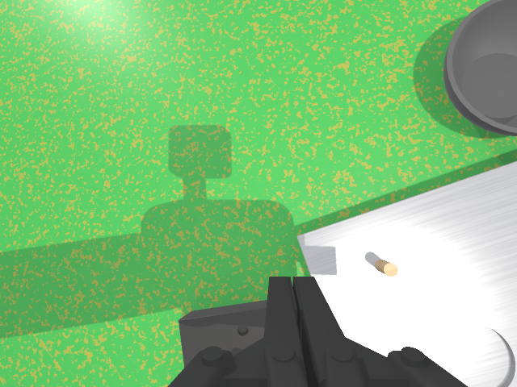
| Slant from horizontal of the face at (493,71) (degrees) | 0 degrees |
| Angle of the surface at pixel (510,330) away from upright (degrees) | 90 degrees |
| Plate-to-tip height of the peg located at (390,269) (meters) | 0.02 m |
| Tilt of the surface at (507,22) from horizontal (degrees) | 59 degrees |
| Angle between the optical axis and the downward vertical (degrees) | 12 degrees |
